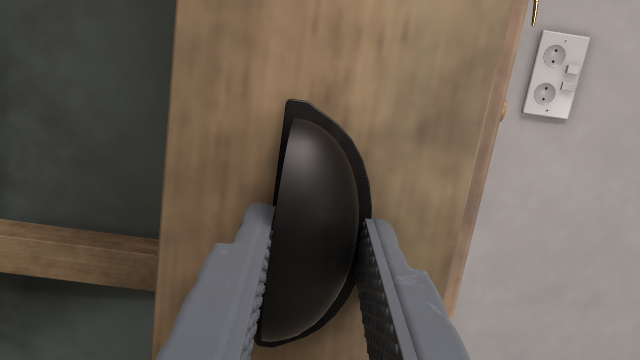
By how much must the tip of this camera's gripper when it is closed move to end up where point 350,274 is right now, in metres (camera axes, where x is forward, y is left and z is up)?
(0.003, -0.014, -0.014)

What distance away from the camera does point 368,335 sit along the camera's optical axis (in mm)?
156

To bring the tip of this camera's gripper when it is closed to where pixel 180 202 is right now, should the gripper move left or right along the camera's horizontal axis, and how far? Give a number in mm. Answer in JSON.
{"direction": "left", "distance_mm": 53}

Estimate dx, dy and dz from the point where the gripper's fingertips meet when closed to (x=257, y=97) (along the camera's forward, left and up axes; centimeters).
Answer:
(-1.5, 2.2, 5.4)

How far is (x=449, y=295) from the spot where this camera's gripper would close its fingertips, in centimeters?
17.9

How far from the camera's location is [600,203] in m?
0.993

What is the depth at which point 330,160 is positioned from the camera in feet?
0.605

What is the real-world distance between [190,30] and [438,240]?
0.124 meters

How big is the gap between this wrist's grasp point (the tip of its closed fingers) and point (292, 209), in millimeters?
34

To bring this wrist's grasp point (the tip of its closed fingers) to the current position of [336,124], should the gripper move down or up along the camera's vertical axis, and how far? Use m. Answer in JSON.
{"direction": "up", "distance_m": 0.044}

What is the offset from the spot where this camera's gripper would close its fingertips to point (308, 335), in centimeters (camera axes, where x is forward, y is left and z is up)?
(1.2, 0.3, -4.2)

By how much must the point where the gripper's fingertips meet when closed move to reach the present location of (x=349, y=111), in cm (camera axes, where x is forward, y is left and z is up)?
(-1.3, -1.3, 4.9)

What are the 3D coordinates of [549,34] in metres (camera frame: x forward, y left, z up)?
(0.900, -0.397, 0.252)

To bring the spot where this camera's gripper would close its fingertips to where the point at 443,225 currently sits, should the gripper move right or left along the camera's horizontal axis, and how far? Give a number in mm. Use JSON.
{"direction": "right", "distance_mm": 51}

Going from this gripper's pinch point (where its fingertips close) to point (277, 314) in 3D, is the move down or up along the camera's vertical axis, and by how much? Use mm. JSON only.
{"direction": "down", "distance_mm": 25}

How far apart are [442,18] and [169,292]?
0.492ft

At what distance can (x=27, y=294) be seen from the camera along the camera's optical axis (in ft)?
3.361

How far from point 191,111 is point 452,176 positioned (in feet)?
0.335

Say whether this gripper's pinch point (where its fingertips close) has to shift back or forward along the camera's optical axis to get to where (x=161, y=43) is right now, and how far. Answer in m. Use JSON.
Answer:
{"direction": "forward", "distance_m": 0.696}

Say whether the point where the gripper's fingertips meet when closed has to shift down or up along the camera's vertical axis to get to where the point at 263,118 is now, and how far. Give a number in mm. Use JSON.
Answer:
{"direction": "up", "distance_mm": 47}
